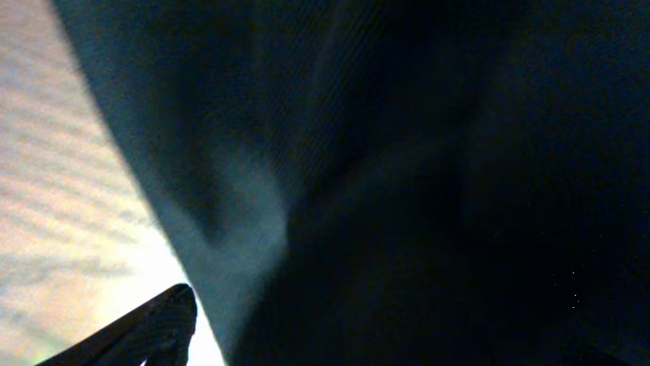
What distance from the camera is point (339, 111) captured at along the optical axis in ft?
0.286

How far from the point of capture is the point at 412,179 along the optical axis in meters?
0.098

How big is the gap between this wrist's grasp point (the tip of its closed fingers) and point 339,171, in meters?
0.038

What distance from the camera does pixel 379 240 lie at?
0.101 metres

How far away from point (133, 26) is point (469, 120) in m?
0.089

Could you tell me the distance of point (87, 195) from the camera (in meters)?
0.102

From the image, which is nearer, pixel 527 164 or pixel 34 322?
pixel 527 164

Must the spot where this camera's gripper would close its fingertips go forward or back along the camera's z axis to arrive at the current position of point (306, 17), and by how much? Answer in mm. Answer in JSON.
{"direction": "back", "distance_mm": 18}

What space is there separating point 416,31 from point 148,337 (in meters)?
0.093

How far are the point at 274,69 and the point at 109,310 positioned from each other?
0.374 ft

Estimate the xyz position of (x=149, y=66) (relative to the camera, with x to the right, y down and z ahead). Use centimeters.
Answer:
(-4.6, -3.0, 8.4)

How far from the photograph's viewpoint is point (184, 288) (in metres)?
0.089

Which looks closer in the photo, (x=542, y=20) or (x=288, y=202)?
(x=542, y=20)

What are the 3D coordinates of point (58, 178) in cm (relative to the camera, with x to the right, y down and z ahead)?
(-8.2, -0.2, 9.9)

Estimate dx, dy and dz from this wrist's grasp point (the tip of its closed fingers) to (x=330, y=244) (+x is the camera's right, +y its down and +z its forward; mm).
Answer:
(2, -14, 9)

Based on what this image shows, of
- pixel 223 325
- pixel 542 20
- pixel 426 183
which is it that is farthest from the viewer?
pixel 223 325

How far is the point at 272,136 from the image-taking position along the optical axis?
95 mm

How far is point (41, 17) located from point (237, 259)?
0.274 feet

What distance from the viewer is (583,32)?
0.251 ft

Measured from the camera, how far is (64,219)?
107 millimetres

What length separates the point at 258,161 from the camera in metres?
0.099

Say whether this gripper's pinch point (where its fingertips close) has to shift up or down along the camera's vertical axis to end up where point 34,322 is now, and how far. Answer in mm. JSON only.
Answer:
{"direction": "down", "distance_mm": 22}

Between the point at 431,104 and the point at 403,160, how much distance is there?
1.7cm

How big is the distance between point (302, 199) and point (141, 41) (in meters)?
0.059

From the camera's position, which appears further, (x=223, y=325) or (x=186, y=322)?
(x=223, y=325)

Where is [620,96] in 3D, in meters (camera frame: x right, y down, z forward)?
(0.073, -0.022, 0.082)

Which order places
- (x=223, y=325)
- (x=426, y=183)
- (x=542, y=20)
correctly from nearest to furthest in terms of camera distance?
(x=542, y=20) < (x=426, y=183) < (x=223, y=325)
